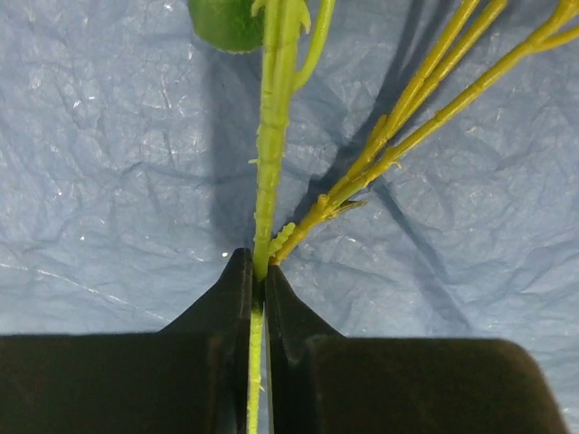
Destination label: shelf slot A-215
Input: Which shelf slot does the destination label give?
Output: The label gives shelf slot A-215.
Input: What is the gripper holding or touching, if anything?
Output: A bright green stem
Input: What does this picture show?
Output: A dark two-fingered gripper is at a bright green plant stem, with a branching mustard-yellow stem beside it, over a crinkled blue sheet.
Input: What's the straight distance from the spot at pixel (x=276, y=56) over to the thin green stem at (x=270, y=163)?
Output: 29 millimetres
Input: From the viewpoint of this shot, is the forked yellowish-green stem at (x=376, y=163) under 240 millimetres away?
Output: Yes
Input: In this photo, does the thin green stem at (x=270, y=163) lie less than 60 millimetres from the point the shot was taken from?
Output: No
